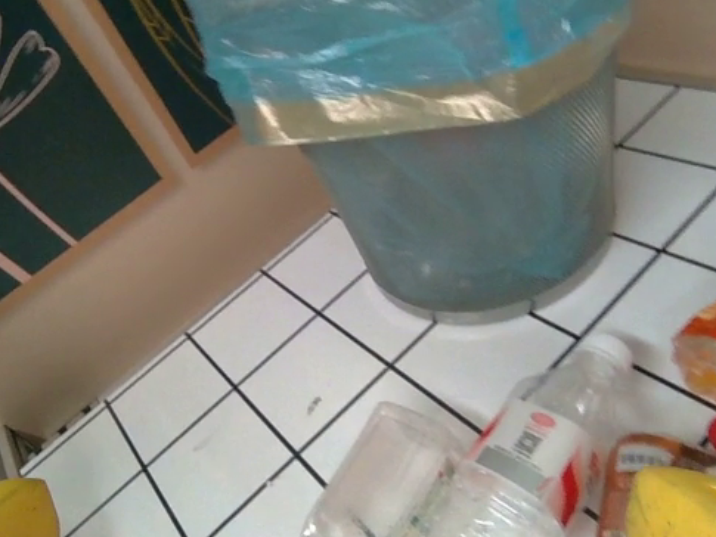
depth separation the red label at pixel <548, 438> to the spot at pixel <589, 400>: 5 centimetres.
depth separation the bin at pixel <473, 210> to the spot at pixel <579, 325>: 7 centimetres.
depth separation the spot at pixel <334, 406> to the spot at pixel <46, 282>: 10 centimetres.
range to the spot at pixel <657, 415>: 37 centimetres.
